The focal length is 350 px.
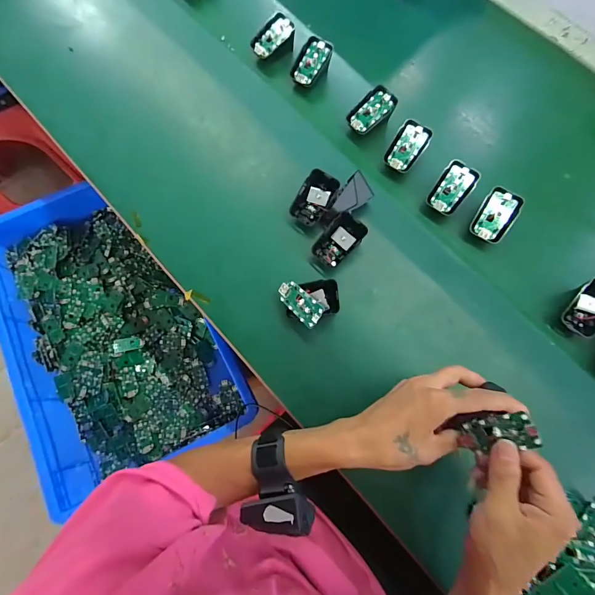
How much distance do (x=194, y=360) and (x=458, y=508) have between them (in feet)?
1.981

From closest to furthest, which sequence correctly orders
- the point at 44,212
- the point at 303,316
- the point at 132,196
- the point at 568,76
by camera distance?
1. the point at 303,316
2. the point at 132,196
3. the point at 568,76
4. the point at 44,212

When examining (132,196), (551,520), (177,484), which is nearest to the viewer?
(551,520)

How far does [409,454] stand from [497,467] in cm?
7.5

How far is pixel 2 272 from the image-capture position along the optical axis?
2.546 ft

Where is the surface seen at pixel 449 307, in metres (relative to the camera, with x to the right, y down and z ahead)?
(0.197, 0.012, 0.459)

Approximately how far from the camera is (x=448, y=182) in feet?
1.573

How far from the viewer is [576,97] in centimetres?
63.1

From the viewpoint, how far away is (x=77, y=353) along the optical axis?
76.6 cm

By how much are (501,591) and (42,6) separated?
40.03 inches

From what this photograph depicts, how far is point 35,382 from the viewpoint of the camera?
27.78 inches

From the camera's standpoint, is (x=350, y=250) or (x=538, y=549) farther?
(x=350, y=250)

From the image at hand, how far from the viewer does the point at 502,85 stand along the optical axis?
76.4cm

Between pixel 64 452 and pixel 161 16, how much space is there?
816 millimetres

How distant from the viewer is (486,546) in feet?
0.966

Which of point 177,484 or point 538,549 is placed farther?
point 177,484

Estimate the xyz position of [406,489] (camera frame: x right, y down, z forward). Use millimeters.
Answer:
(125, 220, 405)

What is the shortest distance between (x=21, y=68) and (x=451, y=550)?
0.916 m

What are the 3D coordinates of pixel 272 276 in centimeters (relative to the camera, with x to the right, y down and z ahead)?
(-3.4, -2.9, 48.5)

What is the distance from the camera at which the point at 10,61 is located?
1.896 ft

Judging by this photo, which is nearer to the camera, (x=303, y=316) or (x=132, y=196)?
(x=303, y=316)

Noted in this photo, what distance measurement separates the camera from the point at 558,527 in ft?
0.913

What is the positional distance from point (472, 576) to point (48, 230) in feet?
3.210
